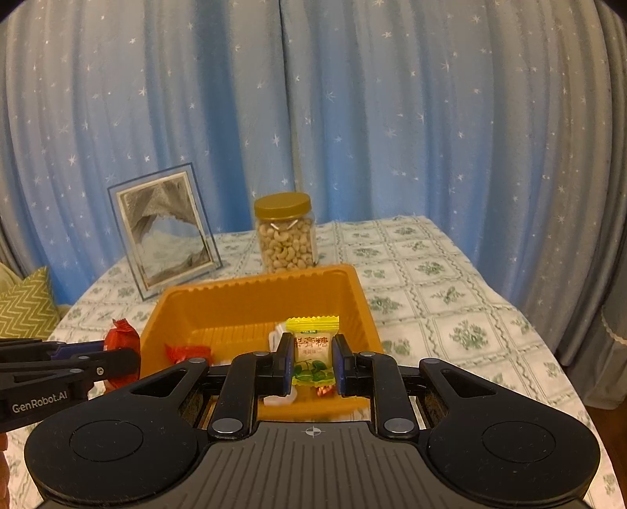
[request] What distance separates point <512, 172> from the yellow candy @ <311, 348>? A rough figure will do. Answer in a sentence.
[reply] Between point <512, 172> and the yellow candy @ <311, 348>, the distance is 821 mm.
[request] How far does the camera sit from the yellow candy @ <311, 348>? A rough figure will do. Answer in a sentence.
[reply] From the viewpoint of this photo, the yellow candy @ <311, 348> is 135 mm away.
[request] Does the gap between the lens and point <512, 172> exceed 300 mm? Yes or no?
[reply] Yes.
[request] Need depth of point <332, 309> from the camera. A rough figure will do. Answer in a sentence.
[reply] The z-distance from the camera to point <332, 309> is 399 mm.
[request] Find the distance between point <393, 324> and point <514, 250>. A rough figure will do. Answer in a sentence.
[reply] The actual distance between point <393, 324> and point <514, 250> is close to 633 mm.
